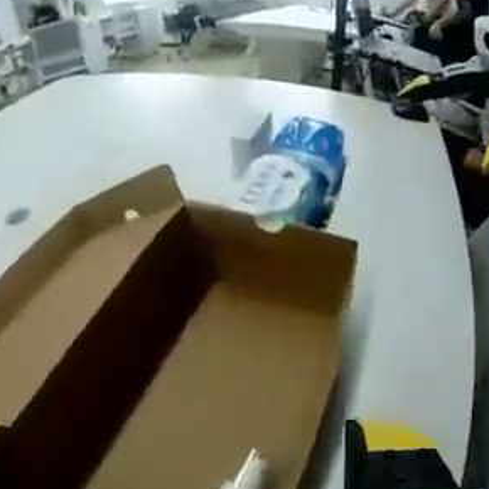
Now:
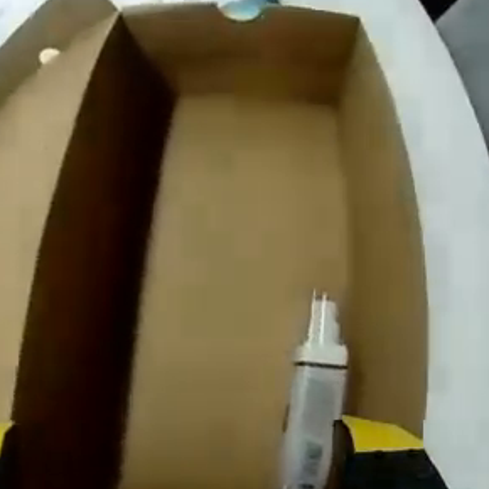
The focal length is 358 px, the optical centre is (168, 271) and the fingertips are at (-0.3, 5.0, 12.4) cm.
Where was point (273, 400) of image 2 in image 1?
out of view
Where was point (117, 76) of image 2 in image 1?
[166, 254]
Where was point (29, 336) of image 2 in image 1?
[29, 410]
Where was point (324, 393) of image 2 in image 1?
out of view
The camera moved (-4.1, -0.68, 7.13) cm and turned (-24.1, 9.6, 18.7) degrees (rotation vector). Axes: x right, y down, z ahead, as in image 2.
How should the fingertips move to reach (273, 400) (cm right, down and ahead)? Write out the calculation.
Match in image 1: out of view, so can't triangulate
Estimated depth ≈ 18.7 cm
Right of the camera ≈ 6.0 cm
Down from the camera ≈ 7.3 cm
Offset = (right, down, depth) - fingertips = (6.0, 7.3, 18.7) - (-0.3, 5.0, 12.4) = (6.3, 2.3, 6.3) cm
Would closing now pinch that exact spot? no
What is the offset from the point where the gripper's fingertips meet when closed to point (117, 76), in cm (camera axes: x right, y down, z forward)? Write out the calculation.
Match in image 1: (166, 254)
Lens distortion: too large to triangulate
Estimated depth ≈ 18.8 cm
Right of the camera ≈ -3.0 cm
Down from the camera ≈ -11.5 cm
Offset = (right, down, depth) - fingertips = (-3.0, -11.5, 18.8) - (-0.3, 5.0, 12.4) = (-2.7, -16.5, 6.4) cm
Would closing now pinch that exact spot? no
